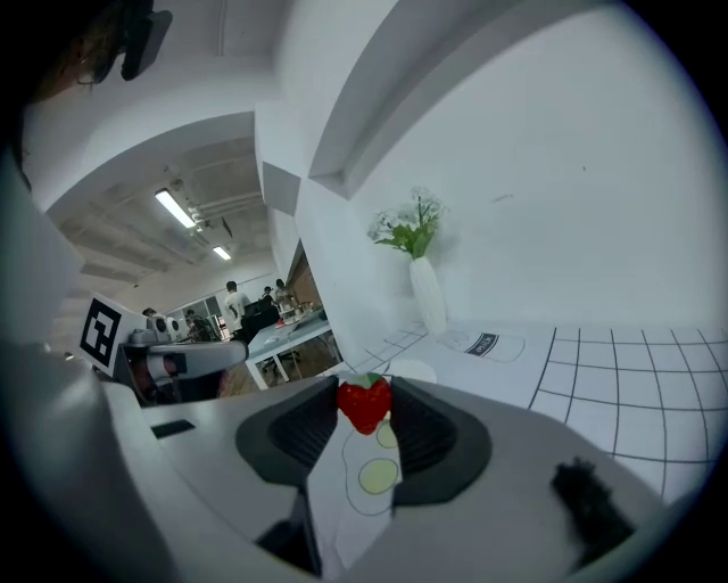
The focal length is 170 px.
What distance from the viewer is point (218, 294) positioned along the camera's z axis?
4.089 m

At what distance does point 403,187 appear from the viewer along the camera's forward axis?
0.490 metres

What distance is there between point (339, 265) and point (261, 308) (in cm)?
205.4

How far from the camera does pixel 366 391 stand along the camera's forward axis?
3.55 inches

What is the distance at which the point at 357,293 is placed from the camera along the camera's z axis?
76.4cm

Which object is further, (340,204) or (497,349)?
(340,204)

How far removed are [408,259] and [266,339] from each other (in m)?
1.161

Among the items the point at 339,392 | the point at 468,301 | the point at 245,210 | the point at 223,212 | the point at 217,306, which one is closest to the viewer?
the point at 339,392

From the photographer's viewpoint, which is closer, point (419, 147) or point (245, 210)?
point (419, 147)

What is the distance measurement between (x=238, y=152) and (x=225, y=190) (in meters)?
0.946

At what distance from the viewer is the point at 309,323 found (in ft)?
4.060

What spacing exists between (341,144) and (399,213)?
0.479 meters

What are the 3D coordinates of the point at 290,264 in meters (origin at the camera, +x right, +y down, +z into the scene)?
(-1.077, -0.357, 2.312)

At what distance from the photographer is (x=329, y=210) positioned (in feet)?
2.390

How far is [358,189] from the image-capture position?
68.2 cm

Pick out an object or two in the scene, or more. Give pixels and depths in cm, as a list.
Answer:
- vase (429, 294): 41.7 cm
- strawberry (364, 407): 8.9 cm

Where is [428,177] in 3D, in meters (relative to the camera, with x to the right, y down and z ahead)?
(0.169, -0.309, 0.407)

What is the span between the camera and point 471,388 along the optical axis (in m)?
0.225
